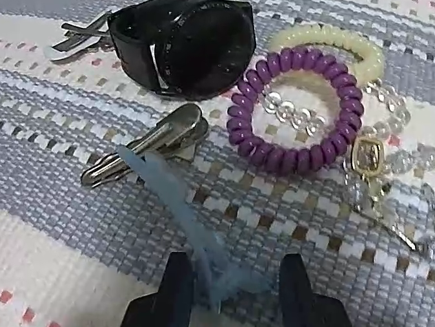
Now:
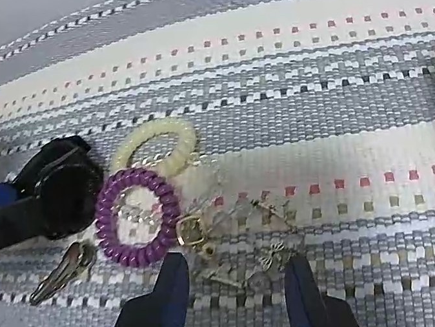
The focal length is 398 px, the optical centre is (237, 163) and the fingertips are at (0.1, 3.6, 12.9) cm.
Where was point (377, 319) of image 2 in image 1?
out of view
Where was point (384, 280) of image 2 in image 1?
out of view
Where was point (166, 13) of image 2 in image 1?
out of view
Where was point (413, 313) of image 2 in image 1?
out of view
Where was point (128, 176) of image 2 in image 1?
[305, 58]
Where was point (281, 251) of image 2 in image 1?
out of view
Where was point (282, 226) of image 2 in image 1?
out of view
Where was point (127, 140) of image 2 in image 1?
[287, 33]
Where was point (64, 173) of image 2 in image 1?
[219, 17]
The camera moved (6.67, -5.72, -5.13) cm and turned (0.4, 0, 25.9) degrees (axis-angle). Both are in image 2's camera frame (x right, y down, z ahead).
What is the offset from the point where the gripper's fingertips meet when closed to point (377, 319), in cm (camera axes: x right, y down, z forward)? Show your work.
Same point in image 1: out of view, so can't triangulate
Depth: about 15.7 cm
Right of the camera: about 6.1 cm
Down from the camera: about 6.8 cm
Offset = (right, down, depth) - fingertips = (6.1, 6.8, 15.7) - (0.1, 3.6, 12.9) = (6.0, 3.2, 2.8) cm
If I closed now, would that point be between the fingertips? no
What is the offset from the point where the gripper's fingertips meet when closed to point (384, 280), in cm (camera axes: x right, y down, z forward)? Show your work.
Same point in image 1: out of view, so can't triangulate
Depth: about 16.5 cm
Right of the camera: about 6.6 cm
Down from the camera: about 5.2 cm
Offset = (right, down, depth) - fingertips = (6.6, 5.2, 16.5) - (0.1, 3.6, 12.9) = (6.5, 1.6, 3.6) cm
If I closed now, would that point be between the fingertips? no
